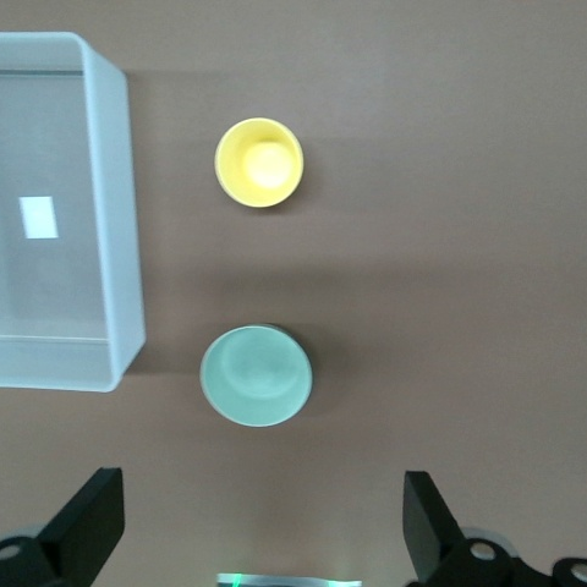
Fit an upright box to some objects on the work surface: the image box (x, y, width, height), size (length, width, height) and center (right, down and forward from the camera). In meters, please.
- yellow cup: [215, 117, 88, 91], [0.083, 0.078, 0.056], [-0.032, -0.128, 0.474] m

